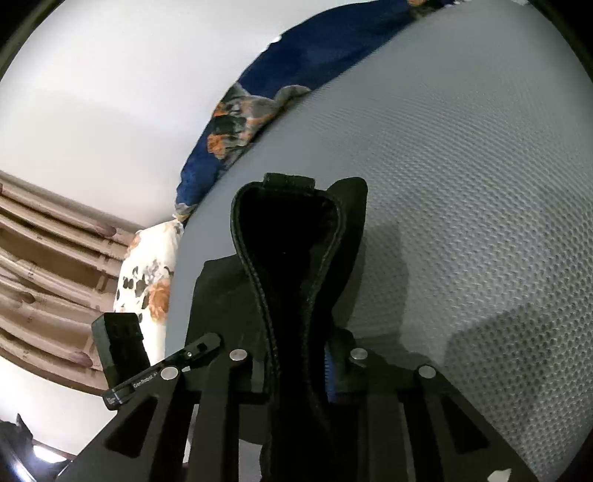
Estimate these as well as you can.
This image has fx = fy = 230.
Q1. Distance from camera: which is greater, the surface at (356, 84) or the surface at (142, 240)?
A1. the surface at (142, 240)

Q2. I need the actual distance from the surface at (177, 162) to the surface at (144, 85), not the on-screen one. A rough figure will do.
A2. 310 mm

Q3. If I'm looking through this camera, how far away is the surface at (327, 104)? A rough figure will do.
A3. 300 mm

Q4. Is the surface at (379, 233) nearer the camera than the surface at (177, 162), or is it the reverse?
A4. the surface at (379, 233)

